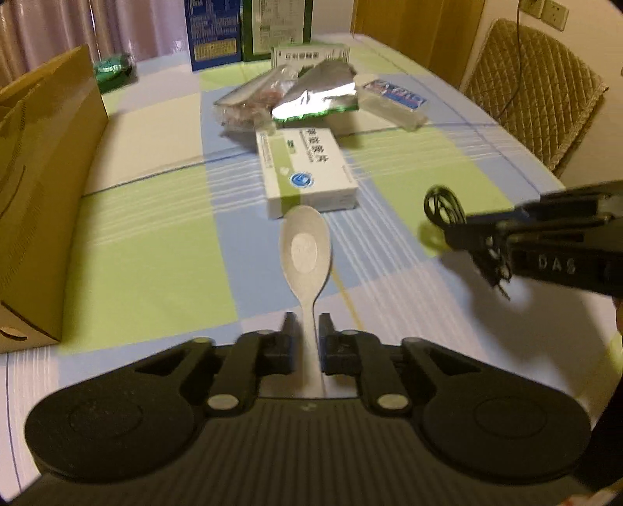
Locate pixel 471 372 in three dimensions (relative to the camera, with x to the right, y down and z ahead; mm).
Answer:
(46, 35, 67)

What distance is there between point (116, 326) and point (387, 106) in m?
0.341

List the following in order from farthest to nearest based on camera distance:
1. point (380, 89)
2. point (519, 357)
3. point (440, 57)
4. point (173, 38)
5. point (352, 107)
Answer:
point (173, 38) > point (440, 57) > point (380, 89) > point (352, 107) > point (519, 357)

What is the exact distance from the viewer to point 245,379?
2.72 inches

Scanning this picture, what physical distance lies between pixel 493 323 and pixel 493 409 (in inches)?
6.06

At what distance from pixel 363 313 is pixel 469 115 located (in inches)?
14.63

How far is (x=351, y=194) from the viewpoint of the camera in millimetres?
215

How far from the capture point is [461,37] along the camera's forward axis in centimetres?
65.0

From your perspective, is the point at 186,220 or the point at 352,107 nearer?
the point at 186,220

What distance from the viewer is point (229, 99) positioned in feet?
0.783

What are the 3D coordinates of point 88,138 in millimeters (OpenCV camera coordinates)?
(-247, -122, 238)

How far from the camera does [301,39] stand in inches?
16.08

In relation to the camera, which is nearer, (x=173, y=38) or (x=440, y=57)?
(x=440, y=57)

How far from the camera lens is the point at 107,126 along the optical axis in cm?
29.6

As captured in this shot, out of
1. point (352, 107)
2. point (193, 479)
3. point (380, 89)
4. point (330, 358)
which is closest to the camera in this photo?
point (193, 479)

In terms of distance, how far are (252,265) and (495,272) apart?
16.1 centimetres

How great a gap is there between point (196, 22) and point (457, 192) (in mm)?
438

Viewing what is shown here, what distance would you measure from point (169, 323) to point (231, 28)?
0.446 meters

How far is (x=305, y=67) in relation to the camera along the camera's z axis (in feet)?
1.164

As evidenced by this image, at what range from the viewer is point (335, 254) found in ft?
0.658

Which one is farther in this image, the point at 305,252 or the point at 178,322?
the point at 305,252

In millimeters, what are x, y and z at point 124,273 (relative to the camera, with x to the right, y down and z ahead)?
(-134, 18, 180)

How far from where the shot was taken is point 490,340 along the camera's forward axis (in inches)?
6.44
